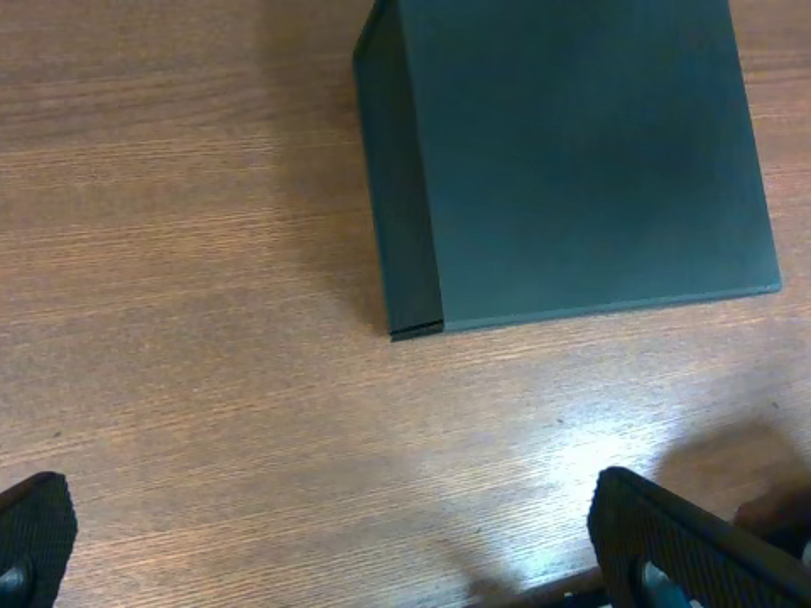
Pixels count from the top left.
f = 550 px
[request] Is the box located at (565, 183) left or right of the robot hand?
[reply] Right
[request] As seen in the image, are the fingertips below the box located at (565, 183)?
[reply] Yes
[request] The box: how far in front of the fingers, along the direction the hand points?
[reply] Approx. 8.0 inches
